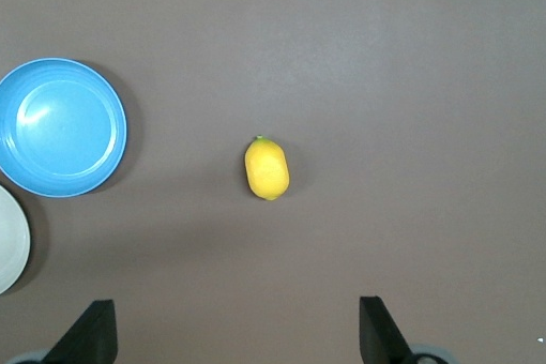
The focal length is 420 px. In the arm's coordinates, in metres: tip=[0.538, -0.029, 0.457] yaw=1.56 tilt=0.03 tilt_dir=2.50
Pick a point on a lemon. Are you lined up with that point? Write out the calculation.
Lemon: pixel (264, 156)
Spot straight below the gripper: (250, 168)
Offset right in the image: about 0.020 m
Offset up in the image: about 0.016 m
Image right, in the arm's axes = (cos(yaw), sin(yaw)) = (cos(1.56), sin(1.56)) = (0.011, 1.000)
Image up, in the arm's axes = (-sin(yaw), cos(yaw)) = (-1.000, 0.011)
Move = offset right * image right + offset up * image up = 0.020 * (0.011, 1.000) + 0.016 * (-1.000, 0.011) = (-0.016, 0.020) m
Target = tip + move = (0.538, -0.029) + (-0.016, 0.020) = (0.522, -0.009) m
Distance to move = sqrt((-0.016)^2 + 0.020^2) = 0.026 m
Lined up (within 0.02 m)? 0.026 >= 0.02, so no
